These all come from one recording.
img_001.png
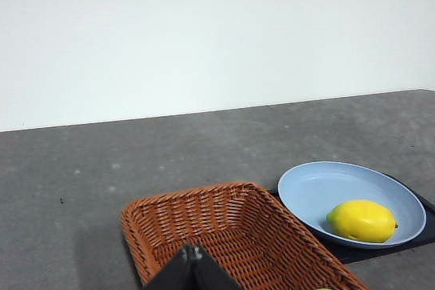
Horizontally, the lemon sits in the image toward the right.
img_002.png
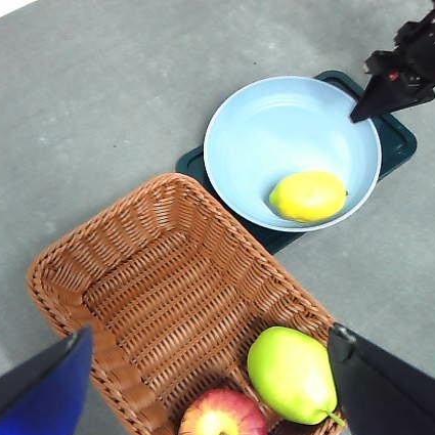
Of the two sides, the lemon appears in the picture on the right.
